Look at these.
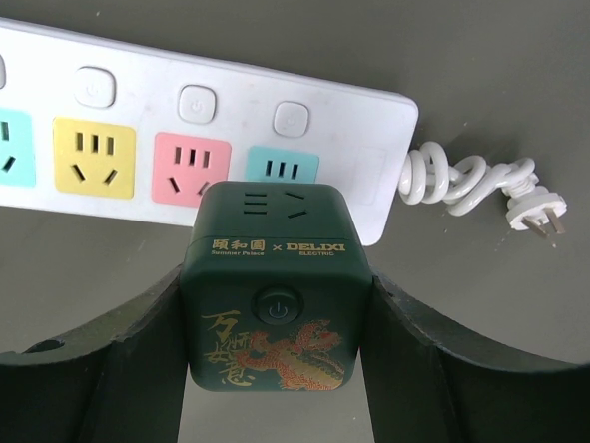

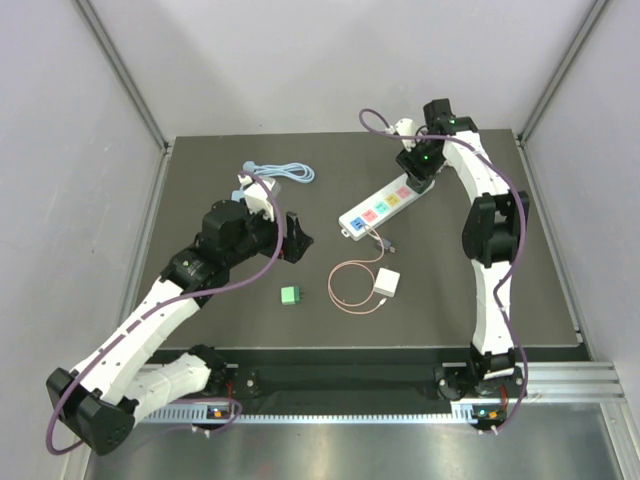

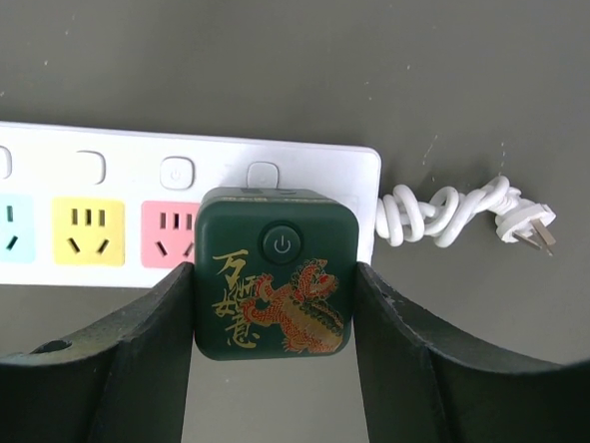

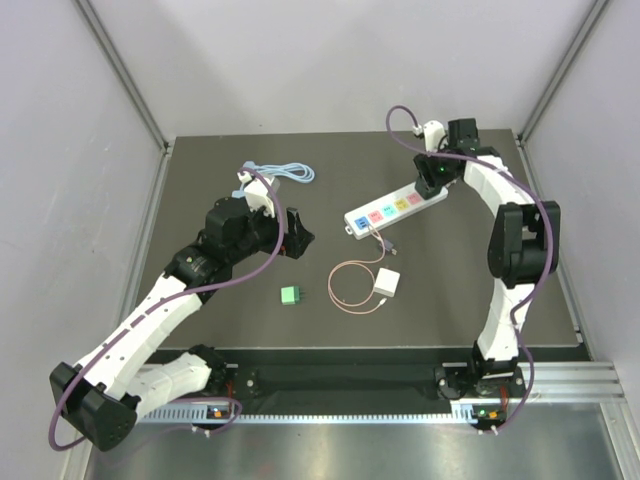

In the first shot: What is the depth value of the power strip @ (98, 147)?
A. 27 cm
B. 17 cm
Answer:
B.
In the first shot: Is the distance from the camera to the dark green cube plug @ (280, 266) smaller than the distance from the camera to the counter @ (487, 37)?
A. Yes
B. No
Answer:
A.
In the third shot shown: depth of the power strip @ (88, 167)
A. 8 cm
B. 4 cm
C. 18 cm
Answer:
C.
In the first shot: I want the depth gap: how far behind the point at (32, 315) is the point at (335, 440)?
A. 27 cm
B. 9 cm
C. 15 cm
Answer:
B.
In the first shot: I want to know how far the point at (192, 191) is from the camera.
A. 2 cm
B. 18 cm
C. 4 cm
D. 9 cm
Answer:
B.
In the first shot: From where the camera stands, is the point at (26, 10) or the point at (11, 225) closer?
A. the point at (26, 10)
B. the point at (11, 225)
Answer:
A.
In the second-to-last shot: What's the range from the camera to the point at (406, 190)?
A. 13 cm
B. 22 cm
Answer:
B.
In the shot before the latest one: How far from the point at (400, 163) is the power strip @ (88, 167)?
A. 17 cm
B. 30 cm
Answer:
A.
